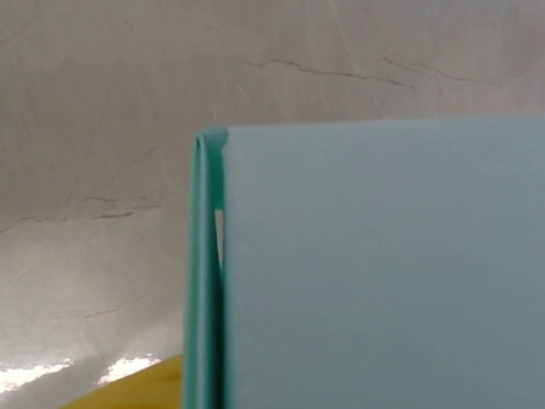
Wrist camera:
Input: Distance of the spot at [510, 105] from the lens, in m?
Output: Around 0.217 m
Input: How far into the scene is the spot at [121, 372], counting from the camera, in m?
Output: Around 0.134 m
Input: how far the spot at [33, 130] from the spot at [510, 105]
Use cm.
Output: Around 19.5 cm
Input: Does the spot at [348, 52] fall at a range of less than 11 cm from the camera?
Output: No
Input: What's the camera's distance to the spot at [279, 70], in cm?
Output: Around 13.9 cm
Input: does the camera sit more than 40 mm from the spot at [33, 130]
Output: Yes
